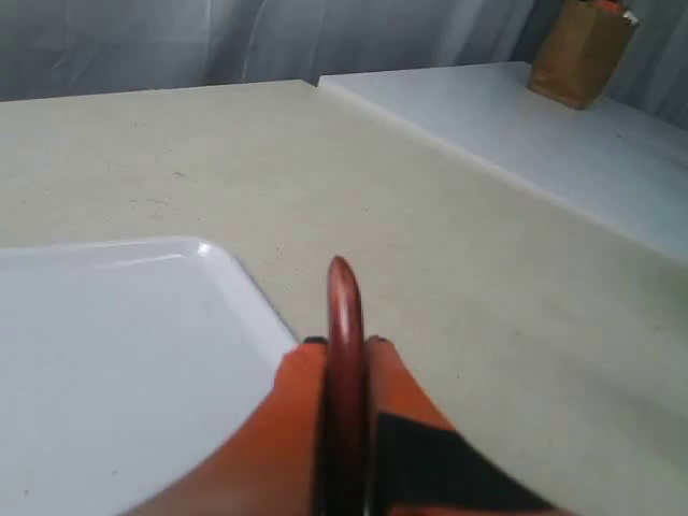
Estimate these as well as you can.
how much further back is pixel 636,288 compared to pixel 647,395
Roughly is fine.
Around 161 millimetres deeper.
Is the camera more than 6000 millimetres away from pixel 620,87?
No.
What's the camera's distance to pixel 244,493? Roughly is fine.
62 millimetres.
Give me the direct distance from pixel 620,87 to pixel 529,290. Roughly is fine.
Approximately 2555 millimetres.
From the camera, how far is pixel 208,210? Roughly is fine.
Pixel 208,210 sits about 441 millimetres away.
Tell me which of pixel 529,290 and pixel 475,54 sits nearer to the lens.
Pixel 529,290, by the look of it.
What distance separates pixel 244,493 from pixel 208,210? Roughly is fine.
They're about 395 millimetres apart.
